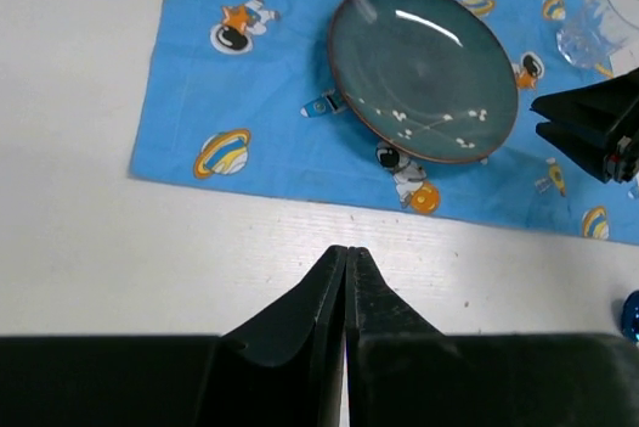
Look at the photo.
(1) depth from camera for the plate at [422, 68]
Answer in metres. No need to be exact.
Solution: Approximately 0.50 metres.
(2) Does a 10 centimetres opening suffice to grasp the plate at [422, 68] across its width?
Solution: no
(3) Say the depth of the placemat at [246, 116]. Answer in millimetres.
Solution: The placemat at [246, 116] sits about 416 millimetres away.
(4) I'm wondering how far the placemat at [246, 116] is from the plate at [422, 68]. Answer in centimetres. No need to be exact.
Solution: approx 20 centimetres
